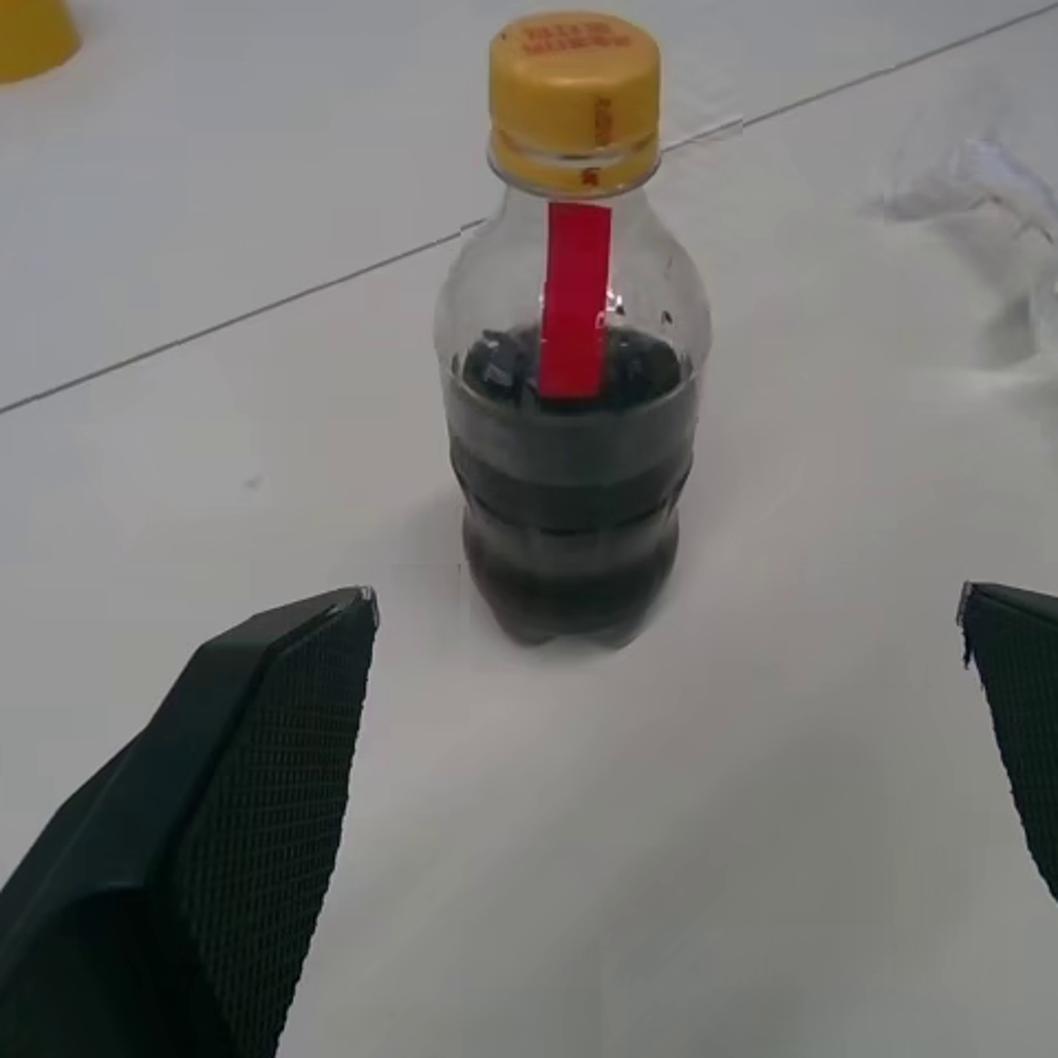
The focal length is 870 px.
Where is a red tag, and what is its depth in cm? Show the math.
Pixel: (574, 294)
Edges: (542, 300), (606, 304)
Span in the image = sqrt((606 - 542)^2 + (304 - 300)^2) = 64 px
True span ≈ 1.2 cm
Distance from the camera = focal length * true span / span in the image = 870 * 1.2 / 64 = 16.3 cm
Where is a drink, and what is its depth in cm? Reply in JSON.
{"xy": [565, 483], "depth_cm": 18.9}
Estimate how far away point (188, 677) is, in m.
0.07
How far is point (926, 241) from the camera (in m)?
0.37
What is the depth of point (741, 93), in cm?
45.1
